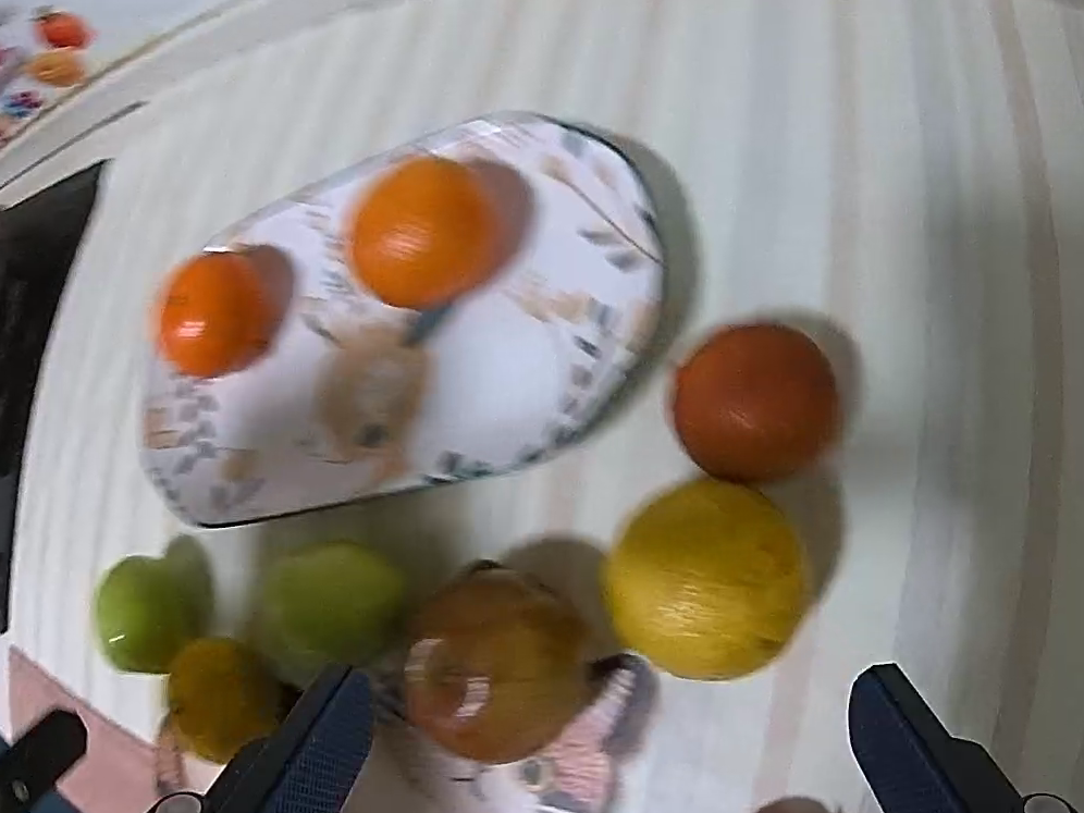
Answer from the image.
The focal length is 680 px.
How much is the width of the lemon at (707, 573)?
6 cm

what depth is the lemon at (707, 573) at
18 cm

